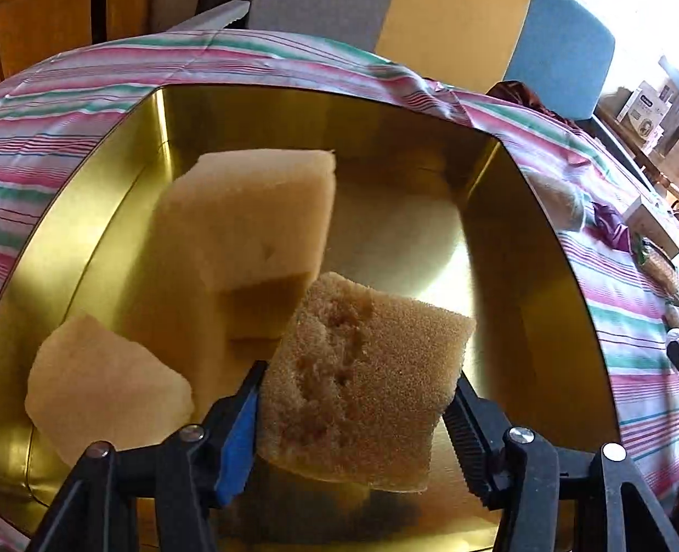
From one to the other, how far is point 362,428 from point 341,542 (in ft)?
0.228

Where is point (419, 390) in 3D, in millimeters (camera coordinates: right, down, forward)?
(23, 34, 94)

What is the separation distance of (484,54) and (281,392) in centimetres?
100.8

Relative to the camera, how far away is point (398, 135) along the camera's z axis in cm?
24.5

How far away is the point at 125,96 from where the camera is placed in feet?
0.892

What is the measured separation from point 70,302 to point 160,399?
0.332 feet

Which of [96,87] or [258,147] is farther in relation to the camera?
[96,87]

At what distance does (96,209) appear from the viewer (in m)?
0.159

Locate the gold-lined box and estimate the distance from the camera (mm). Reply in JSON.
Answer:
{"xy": [538, 235], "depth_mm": 184}

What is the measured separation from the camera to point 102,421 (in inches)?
3.38

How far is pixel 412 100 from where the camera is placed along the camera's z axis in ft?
1.140

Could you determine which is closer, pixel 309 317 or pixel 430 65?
pixel 309 317

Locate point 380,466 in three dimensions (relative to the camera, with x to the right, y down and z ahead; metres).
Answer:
(0.011, 0.054, 0.085)

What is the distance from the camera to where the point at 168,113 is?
0.216 metres

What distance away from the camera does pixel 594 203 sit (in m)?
0.305

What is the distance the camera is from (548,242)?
0.175 meters

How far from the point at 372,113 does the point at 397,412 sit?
21.4cm

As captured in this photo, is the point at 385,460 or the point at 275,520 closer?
the point at 385,460
